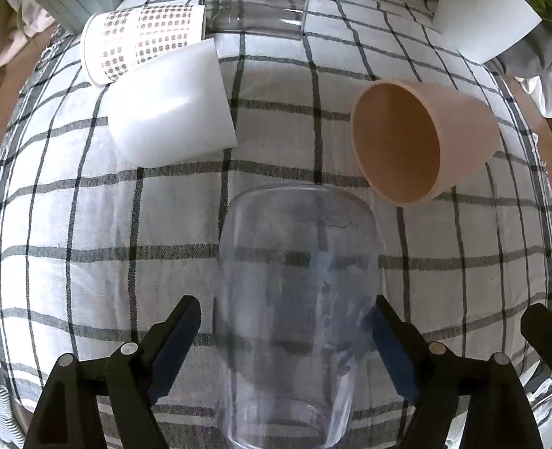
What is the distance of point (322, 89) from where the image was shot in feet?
0.57

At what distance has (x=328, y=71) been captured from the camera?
0.18 meters

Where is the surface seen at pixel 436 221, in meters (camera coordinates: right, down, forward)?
(0.119, -0.003, 0.158)

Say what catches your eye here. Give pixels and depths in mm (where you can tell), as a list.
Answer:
- white cup (173,107): 101 mm
- patterned paper cup (136,42): 122 mm
- clear plastic cup (294,322)
- pink cup (415,139): 150 mm
- dark glass (257,6)

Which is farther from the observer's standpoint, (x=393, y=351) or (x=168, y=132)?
(x=168, y=132)

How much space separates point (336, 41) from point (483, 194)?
202mm

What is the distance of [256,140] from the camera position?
15.9 cm

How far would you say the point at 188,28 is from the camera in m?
0.13

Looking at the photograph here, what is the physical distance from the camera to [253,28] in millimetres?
186

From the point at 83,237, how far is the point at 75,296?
0.141 ft

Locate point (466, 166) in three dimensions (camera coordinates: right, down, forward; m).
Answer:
(0.111, -0.035, 0.111)

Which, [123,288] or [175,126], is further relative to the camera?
[123,288]

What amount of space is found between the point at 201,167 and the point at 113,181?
0.07 metres

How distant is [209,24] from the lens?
0.588 feet

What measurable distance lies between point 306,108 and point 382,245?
0.11 metres

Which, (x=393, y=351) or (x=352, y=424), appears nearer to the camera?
(x=393, y=351)

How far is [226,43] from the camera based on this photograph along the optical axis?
0.588 ft

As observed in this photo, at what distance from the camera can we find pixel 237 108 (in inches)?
6.46
